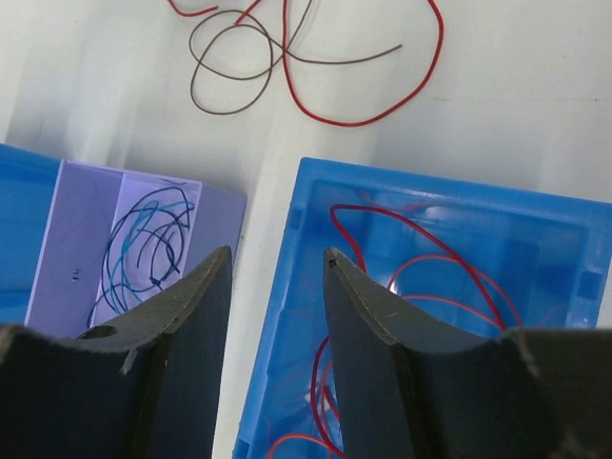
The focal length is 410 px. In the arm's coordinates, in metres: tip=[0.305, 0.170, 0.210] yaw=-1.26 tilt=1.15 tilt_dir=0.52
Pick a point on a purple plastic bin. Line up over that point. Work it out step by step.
Purple plastic bin: at (93, 196)
Going straight down, the gripper lands at: (388, 277)
Error right in the image ≈ -0.282 m
Error up in the image ≈ 0.089 m
Image right, in the arm's axes = (cos(yaw), sin(yaw)) = (cos(-1.26), sin(-1.26)) = (0.306, -0.952)
Image up, in the arm's axes = (-sin(yaw), cos(yaw)) = (0.952, 0.306)
Move = error right × image right + error up × image up = -0.282 × (0.306, -0.952) + 0.089 × (0.952, 0.306) = (-0.002, 0.296) m
Goal = tip + move = (0.305, 0.170) + (-0.002, 0.296) = (0.303, 0.466) m
Length of the move = √((-0.002)² + 0.296²) = 0.296 m
Already lined up (within 0.02 m)? 0.296 ≥ 0.02, so no
